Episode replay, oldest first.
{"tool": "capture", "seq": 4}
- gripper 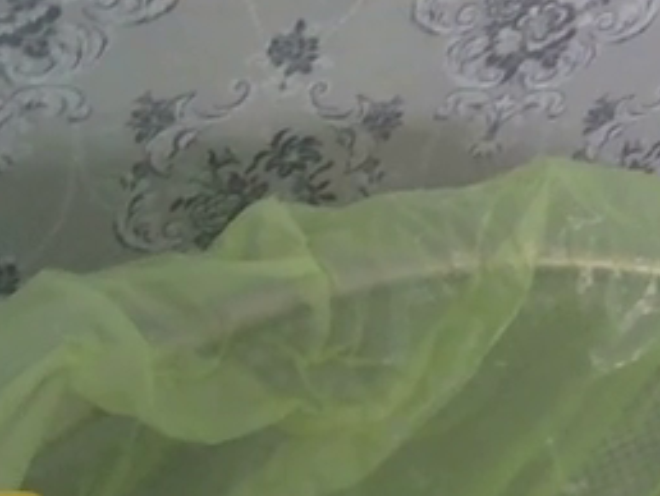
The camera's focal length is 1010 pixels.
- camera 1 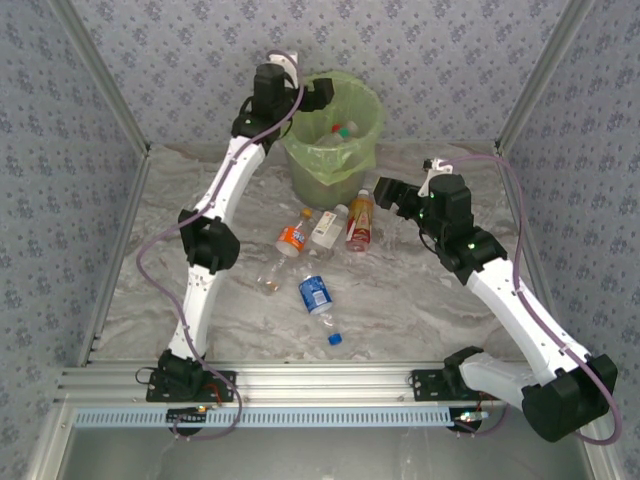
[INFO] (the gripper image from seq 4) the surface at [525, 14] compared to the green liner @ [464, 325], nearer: the green liner @ [464, 325]
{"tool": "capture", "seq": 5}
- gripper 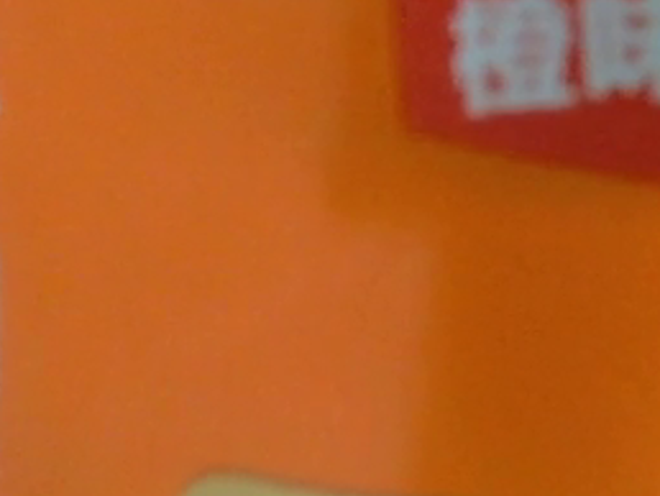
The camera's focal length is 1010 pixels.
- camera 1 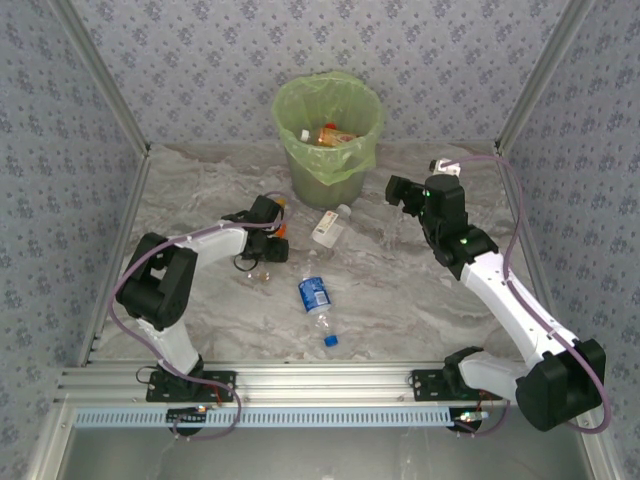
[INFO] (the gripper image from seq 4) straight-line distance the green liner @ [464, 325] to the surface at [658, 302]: 0.039 metres
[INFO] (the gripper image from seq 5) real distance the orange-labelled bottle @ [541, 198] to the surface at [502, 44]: 0.008 metres
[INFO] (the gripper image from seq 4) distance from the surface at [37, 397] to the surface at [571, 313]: 0.087 metres
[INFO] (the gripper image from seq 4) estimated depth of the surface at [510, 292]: 0.171 metres
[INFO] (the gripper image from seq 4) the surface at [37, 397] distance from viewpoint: 0.145 metres
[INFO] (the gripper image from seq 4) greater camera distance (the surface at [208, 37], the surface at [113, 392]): the surface at [208, 37]
